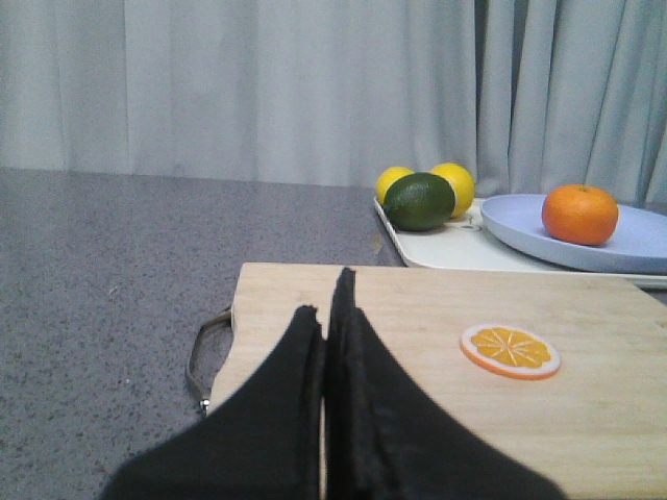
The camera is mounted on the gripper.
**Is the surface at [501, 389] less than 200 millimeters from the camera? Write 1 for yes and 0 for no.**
0

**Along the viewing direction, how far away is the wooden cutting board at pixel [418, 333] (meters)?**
Roughly 0.324 meters from the viewpoint.

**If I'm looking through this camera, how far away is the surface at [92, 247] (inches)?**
About 18.6 inches from the camera.

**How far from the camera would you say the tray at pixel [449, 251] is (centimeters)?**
Roughly 52.5 centimeters from the viewpoint.

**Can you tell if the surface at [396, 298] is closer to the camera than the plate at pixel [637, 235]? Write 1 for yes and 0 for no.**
1

